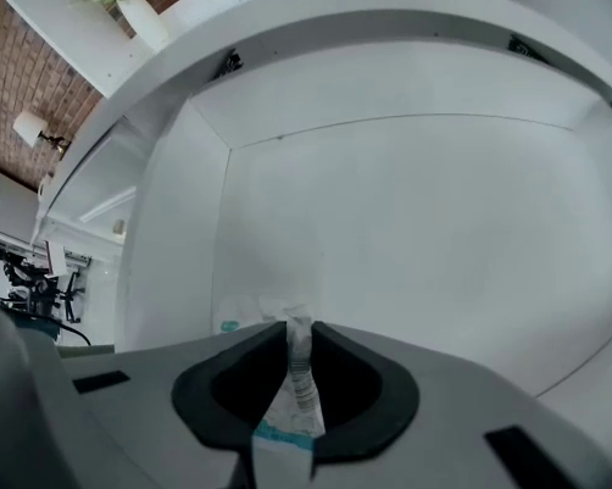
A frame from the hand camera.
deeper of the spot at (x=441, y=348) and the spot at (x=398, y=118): The spot at (x=398, y=118)
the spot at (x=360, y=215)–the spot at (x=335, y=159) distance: 2.4 inches
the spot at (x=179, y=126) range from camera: 4.9 inches
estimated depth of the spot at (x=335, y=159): 6.3 inches
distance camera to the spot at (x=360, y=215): 5.6 inches
